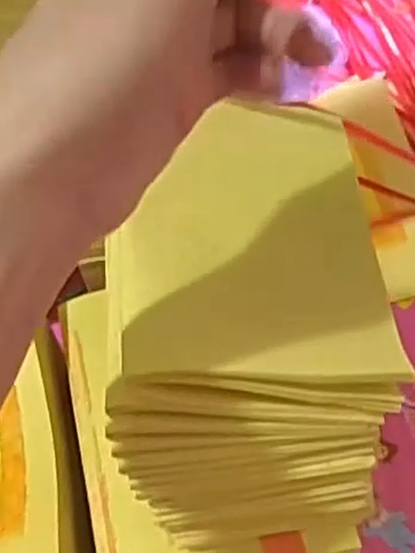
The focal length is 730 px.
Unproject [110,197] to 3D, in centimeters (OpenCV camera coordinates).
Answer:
(-2.6, -2.1, 20.6)

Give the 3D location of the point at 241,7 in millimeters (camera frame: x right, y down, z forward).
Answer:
(12, -87, 252)

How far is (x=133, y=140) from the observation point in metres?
0.20

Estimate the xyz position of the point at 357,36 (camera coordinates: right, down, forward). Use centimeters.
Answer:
(15.7, -24.5, 78.8)

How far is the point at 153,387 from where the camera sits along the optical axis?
27.3 cm

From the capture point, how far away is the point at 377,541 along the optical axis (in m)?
0.51

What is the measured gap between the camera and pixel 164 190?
0.33 meters

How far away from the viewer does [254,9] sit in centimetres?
25.3

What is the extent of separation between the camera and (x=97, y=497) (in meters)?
0.44

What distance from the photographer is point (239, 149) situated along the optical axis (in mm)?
351

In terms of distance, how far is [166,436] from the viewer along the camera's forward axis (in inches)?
12.11

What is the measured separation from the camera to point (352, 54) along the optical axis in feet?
2.53
